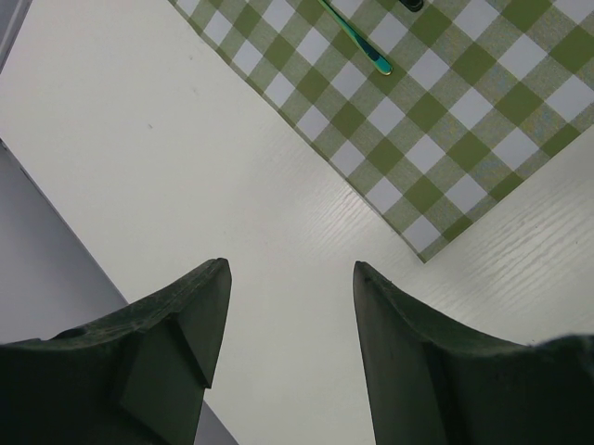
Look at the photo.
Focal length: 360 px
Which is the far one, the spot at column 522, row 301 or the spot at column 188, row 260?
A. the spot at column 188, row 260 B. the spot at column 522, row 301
A.
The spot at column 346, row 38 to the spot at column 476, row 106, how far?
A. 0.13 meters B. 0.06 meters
A.
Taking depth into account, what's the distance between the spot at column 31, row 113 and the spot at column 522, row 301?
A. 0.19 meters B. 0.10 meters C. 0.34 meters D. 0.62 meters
D.
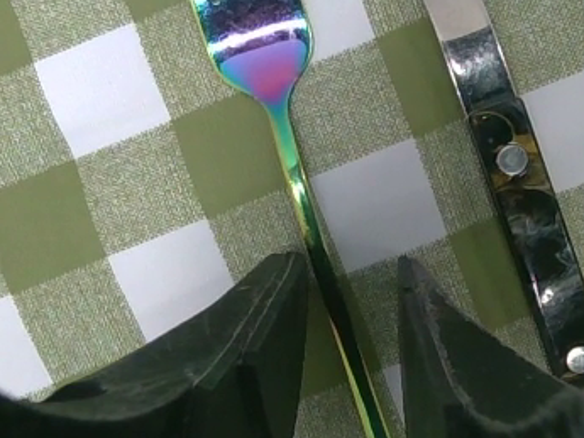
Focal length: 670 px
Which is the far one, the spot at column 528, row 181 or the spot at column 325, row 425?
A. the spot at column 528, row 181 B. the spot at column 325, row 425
B.
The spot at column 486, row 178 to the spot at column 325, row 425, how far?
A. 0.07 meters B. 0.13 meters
A.
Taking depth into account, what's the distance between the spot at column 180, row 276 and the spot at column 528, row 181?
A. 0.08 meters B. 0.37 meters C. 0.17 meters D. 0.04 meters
A.
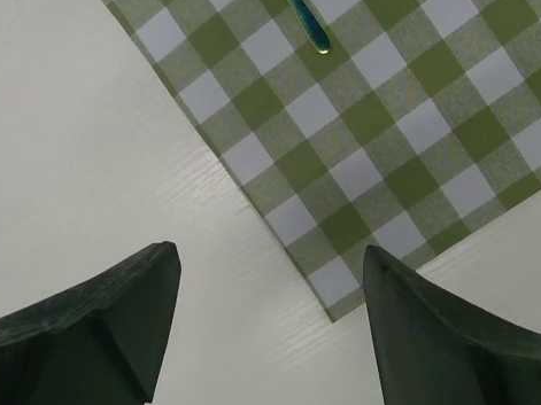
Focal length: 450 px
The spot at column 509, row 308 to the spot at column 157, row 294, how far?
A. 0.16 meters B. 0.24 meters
B.
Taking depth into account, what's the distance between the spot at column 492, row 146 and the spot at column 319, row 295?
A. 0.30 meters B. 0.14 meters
B.
